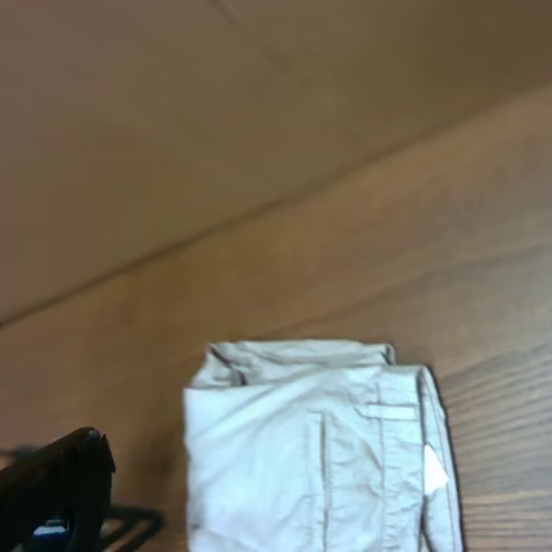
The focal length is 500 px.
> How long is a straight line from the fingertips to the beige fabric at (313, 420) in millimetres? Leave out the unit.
432
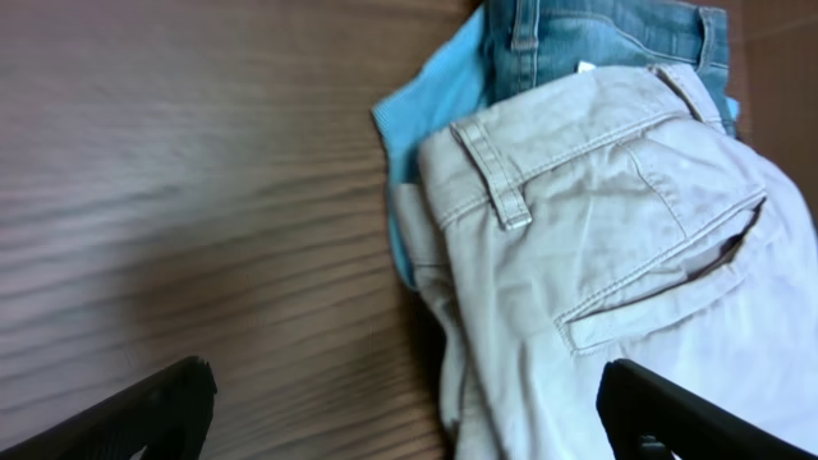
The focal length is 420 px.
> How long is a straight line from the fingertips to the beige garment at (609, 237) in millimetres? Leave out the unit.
118
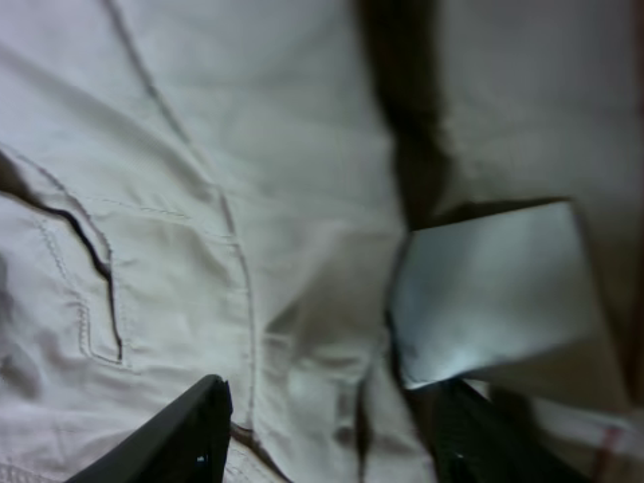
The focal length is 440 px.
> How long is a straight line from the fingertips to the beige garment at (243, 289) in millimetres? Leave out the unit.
31
